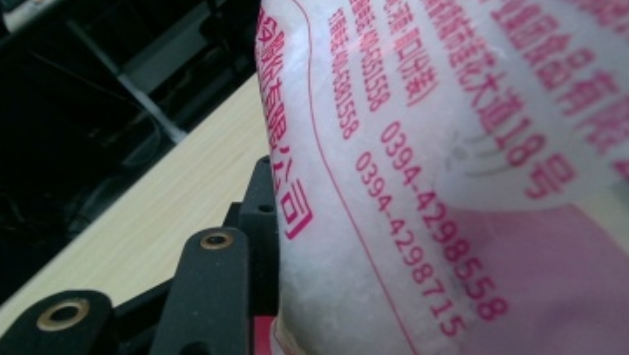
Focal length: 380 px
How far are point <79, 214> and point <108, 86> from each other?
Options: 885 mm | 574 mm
574 mm
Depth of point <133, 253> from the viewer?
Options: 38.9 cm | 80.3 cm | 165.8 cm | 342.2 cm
38.9 cm
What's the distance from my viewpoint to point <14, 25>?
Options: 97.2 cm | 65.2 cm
97.2 cm
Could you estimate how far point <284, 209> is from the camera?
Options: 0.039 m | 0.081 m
0.081 m
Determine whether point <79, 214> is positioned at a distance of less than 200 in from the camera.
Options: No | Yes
Yes
